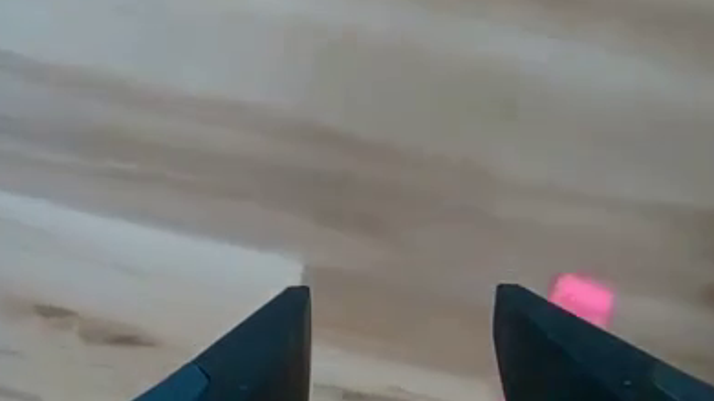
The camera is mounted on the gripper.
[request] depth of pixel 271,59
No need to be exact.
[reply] It's 21 centimeters away.
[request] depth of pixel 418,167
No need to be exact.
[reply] It's 21 centimeters away.
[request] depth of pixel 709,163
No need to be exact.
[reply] It's 21 centimeters away.
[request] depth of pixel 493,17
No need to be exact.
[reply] It's 20 centimeters away.
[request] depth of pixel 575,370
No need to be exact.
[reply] It's 8 centimeters away.
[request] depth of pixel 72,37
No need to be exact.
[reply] It's 21 centimeters away.
